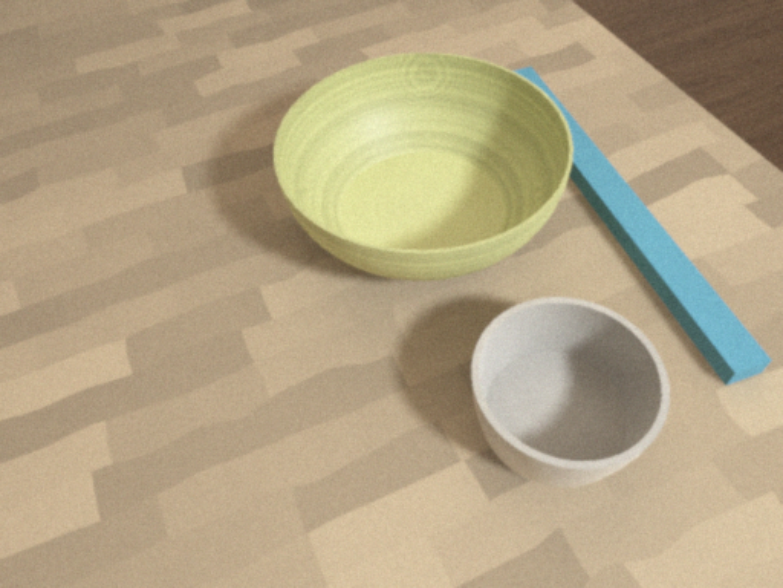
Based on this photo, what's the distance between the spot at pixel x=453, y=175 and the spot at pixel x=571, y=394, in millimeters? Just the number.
127
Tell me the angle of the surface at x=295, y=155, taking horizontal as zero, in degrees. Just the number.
70
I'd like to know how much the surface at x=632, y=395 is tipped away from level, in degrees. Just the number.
78
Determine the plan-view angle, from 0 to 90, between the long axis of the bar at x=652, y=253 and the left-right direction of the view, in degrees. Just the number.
71
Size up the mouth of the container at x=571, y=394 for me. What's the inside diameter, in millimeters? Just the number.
61
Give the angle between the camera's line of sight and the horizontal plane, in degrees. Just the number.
54
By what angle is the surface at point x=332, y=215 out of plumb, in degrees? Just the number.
51
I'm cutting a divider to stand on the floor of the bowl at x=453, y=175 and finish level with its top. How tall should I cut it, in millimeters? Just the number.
41
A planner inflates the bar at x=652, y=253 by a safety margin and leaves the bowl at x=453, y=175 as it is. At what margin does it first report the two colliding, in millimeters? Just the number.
24
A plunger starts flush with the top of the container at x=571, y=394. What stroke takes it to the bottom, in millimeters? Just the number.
28
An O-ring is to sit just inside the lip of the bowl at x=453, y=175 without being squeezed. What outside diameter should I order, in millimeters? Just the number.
123
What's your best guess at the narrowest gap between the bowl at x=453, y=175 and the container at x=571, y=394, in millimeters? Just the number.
22
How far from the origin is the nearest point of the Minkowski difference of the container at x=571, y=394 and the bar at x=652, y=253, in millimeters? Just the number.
36
